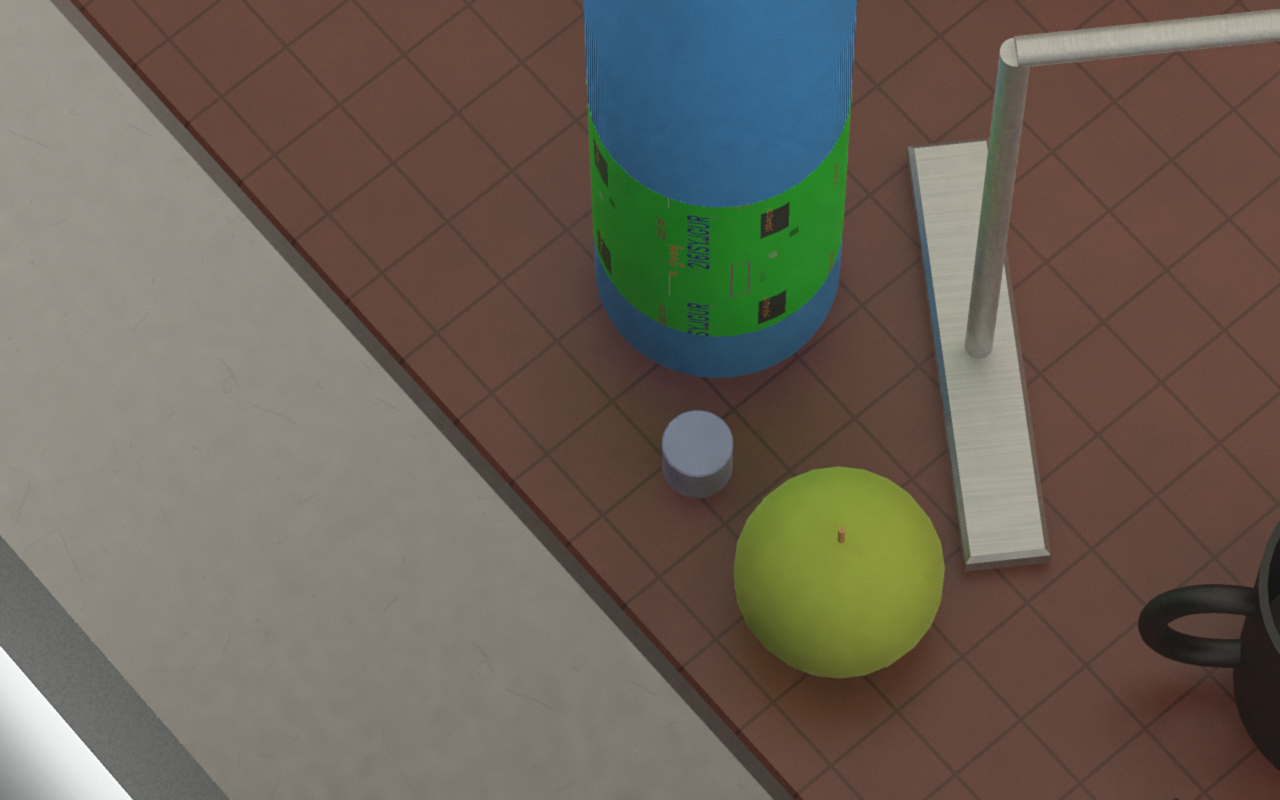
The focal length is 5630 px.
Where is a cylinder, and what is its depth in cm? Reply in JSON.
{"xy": [697, 454], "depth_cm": 196.6}
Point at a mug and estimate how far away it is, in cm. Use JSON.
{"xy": [1236, 654], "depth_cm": 193.3}
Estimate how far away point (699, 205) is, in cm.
185.7
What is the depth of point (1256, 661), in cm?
189.7
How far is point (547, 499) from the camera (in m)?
1.985
